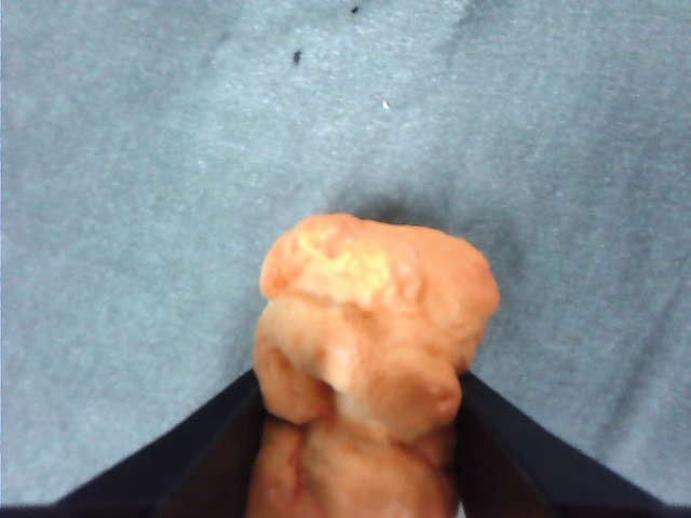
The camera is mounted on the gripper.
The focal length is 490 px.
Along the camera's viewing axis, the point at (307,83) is 14.7 cm out.
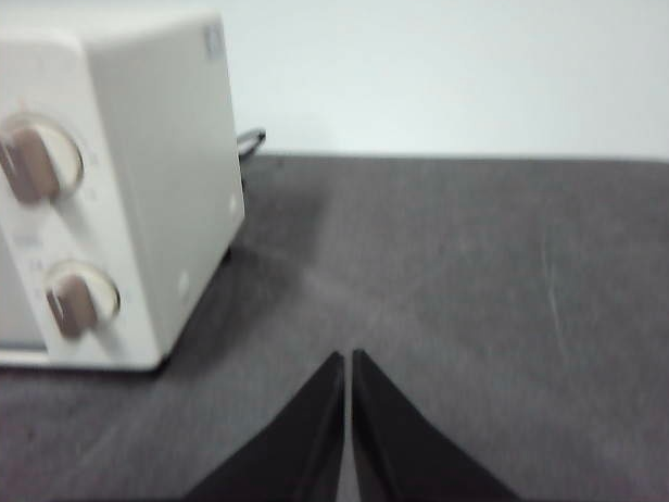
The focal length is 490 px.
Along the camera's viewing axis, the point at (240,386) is 30.5 cm out.
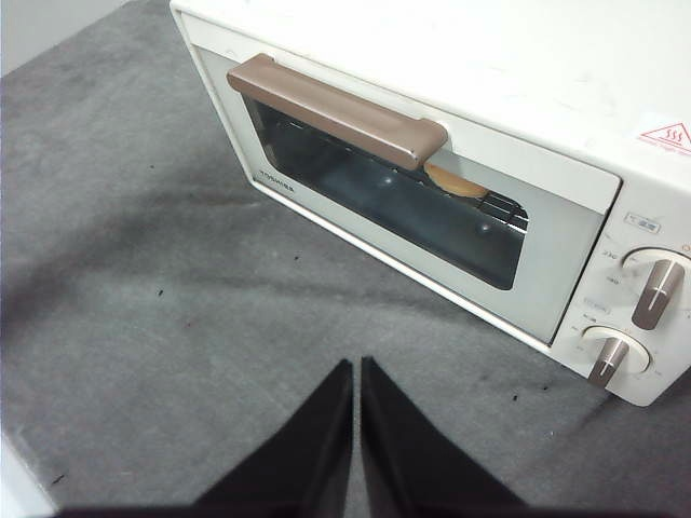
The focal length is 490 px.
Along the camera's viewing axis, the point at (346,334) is 39.1 cm out.
